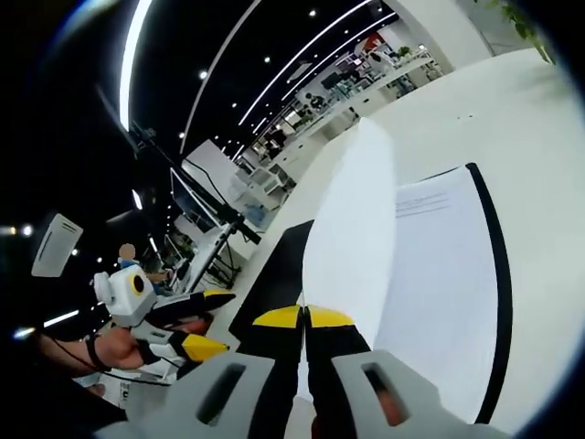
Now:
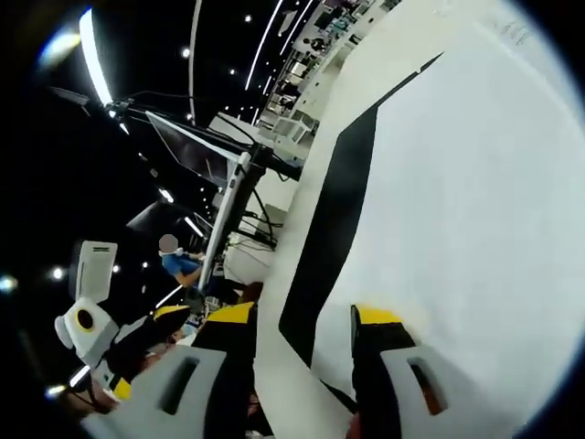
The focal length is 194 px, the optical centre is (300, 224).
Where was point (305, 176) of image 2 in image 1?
[262, 243]
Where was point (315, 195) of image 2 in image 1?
[262, 263]
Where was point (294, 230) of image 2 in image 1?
[245, 279]
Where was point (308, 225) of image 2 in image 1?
[254, 279]
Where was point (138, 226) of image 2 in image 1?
[113, 225]
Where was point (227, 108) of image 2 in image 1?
[216, 137]
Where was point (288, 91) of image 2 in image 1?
[276, 136]
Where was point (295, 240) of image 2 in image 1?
[245, 285]
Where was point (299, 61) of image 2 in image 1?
[295, 111]
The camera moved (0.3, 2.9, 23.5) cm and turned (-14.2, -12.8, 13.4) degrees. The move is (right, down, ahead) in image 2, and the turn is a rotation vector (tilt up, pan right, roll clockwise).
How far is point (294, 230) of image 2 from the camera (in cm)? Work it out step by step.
In image 1: (245, 279)
Lens distortion: small
Corrected for the turn = (245, 279) rotated by (14.2, 12.8, -13.4) degrees = (299, 234)
Shift in x = 299 - 294 = 5 px, too small to triangulate
Depth ≈ 32.5 cm
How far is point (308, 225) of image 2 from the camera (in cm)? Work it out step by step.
In image 1: (254, 279)
Lens distortion: small
Corrected for the turn = (254, 279) rotated by (14.2, 12.8, -13.4) degrees = (307, 233)
Shift in y = 233 - 225 = 8 px, too small to triangulate
Depth ≈ 27.6 cm
